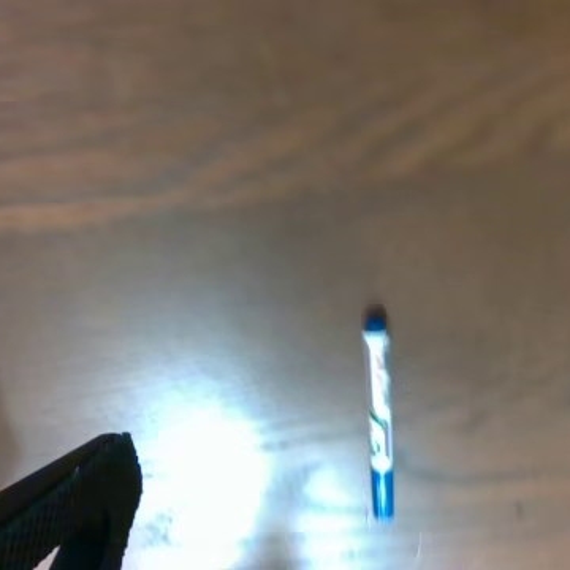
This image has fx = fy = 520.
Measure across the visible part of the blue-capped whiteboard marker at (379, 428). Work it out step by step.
Actual size ≈ 14.7 cm
Edge pixels: (375, 307), (383, 518)
Size in pixels = √((383 − 375)² + (518 − 307)²) = 211 px
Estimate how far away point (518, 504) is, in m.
0.370
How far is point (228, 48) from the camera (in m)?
0.297
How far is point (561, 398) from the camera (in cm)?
35.7
